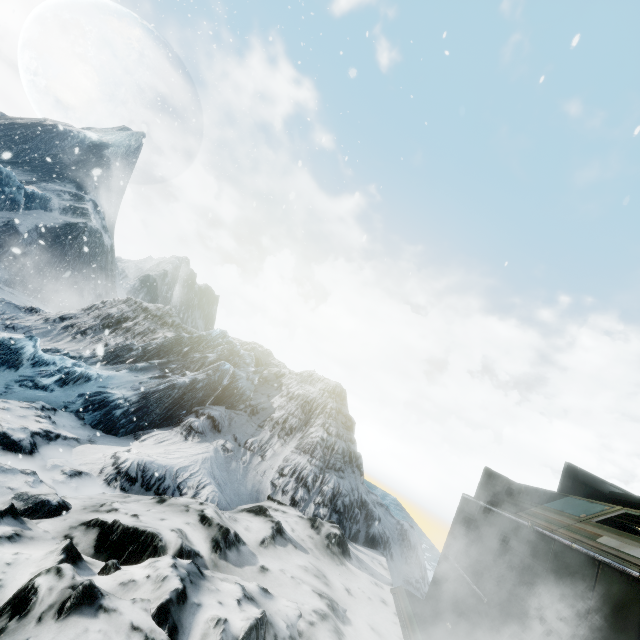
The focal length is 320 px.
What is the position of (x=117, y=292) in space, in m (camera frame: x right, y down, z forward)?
(-29.21, -3.97, 46.16)

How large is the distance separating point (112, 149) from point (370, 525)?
69.5m

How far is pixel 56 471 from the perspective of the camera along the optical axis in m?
6.85

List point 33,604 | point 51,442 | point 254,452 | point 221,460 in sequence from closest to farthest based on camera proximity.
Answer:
point 33,604
point 51,442
point 221,460
point 254,452

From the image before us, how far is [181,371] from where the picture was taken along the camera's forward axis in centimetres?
1397

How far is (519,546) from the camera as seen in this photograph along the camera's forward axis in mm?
5320

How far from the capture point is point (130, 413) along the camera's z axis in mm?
10742

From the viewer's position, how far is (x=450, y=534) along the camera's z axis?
8.16 metres

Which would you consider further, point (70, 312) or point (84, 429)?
point (70, 312)

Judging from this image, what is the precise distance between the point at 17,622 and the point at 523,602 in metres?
6.14

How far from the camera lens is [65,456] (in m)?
7.75

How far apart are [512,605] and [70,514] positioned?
7282 mm

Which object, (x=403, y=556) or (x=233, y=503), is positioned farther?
(x=403, y=556)

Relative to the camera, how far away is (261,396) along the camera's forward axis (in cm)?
1534

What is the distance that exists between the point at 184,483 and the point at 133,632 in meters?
5.59

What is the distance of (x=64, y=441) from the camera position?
8.16m

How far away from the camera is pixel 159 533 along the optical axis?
498 centimetres

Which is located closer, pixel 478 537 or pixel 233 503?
pixel 478 537

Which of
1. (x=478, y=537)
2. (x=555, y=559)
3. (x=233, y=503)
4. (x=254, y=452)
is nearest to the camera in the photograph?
(x=555, y=559)

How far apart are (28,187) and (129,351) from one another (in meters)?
40.8

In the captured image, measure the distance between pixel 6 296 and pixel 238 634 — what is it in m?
33.1

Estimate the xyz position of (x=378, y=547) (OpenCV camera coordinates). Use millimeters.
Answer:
(1994, 7754, 10906)

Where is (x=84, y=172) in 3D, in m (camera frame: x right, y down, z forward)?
(-35.65, -22.33, 48.44)
